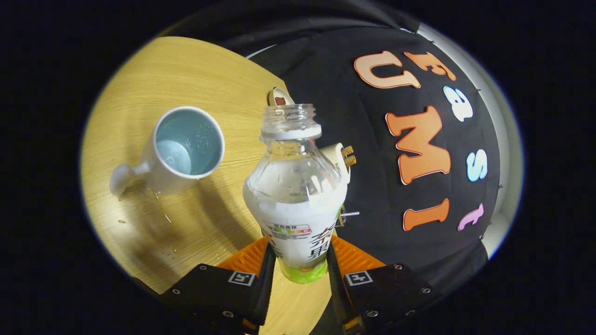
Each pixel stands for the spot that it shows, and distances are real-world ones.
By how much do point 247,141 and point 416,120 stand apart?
0.677 meters

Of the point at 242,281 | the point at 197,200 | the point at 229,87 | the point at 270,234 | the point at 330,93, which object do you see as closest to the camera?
the point at 242,281

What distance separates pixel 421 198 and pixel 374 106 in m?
0.531

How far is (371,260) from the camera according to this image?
87mm

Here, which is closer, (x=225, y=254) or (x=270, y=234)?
(x=270, y=234)

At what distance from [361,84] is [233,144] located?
24.69 inches

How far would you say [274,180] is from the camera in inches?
2.97

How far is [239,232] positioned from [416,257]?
39.70 inches

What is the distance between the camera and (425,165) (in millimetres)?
512

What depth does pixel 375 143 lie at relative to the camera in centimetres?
58.5

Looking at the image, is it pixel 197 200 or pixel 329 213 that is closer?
pixel 329 213

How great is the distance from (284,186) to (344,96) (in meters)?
0.691

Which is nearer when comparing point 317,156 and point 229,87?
point 317,156

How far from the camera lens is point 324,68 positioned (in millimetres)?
591

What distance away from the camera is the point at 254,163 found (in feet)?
1.189

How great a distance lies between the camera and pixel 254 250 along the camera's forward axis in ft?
0.365

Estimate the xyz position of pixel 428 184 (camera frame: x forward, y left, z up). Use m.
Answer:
(0.523, -0.578, -0.057)

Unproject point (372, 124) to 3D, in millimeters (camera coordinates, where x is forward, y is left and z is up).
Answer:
(573, -301, 241)

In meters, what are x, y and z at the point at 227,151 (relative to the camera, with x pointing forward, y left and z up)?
(0.295, 0.159, 0.054)

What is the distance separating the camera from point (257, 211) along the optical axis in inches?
2.95

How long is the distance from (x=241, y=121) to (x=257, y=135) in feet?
0.215

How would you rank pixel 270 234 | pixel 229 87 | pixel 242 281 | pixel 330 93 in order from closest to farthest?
pixel 242 281 → pixel 270 234 → pixel 229 87 → pixel 330 93

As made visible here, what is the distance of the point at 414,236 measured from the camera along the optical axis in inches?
23.16
